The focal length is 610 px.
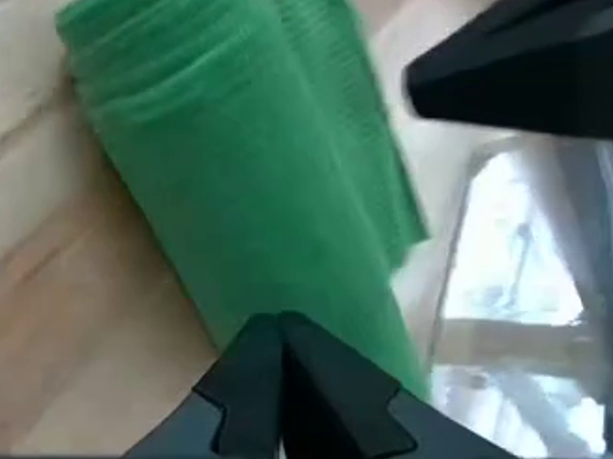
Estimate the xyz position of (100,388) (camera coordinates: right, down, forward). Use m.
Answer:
(-0.043, 0.033, 0.121)

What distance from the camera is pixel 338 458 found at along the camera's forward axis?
7.0 centimetres

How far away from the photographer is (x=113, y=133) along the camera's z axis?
0.113 meters

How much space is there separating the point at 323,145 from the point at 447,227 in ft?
0.412

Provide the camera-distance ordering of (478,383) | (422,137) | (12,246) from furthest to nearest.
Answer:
(478,383) → (422,137) → (12,246)

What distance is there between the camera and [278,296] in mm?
123

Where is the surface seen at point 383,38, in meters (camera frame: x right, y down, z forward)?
(0.026, -0.066, 0.216)

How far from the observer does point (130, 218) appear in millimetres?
129

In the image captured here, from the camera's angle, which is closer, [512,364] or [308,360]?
[308,360]

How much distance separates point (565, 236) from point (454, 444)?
30.6 cm

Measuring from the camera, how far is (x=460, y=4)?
0.266 meters

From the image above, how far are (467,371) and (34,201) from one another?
0.192 m

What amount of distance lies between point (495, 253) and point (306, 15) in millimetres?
150

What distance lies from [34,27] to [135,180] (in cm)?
3.6

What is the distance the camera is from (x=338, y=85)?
0.581 ft

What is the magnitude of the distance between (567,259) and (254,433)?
1.041 feet

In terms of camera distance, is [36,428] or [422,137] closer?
[36,428]

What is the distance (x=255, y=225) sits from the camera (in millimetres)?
119

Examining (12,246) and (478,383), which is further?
(478,383)

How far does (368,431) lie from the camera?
0.065m

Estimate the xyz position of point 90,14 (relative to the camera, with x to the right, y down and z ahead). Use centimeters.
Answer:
(-3.8, -3.8, 10.4)

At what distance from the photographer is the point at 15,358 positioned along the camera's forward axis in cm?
10.7

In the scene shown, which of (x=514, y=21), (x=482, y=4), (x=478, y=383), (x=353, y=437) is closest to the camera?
(x=353, y=437)
